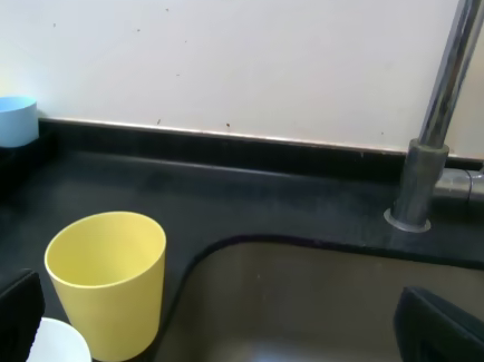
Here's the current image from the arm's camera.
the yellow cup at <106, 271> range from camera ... 11.0 in
